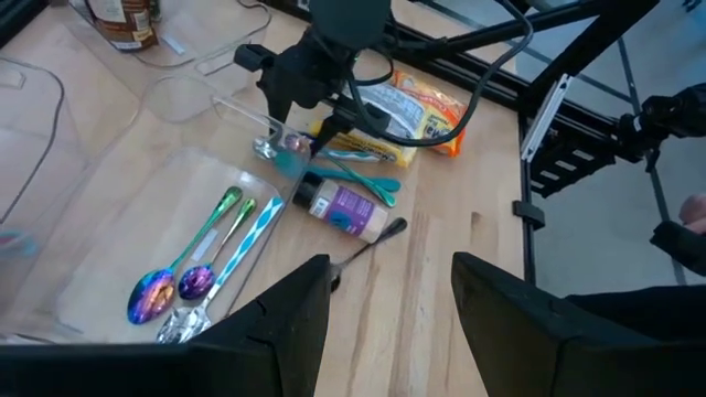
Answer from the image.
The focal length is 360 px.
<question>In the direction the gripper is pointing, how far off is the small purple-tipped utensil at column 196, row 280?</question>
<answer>0.212 meters</answer>
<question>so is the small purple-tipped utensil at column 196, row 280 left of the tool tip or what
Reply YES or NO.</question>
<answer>YES</answer>
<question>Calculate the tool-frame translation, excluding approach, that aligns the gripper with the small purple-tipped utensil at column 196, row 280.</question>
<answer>left 0.171 meters, down 0.141 meters</answer>
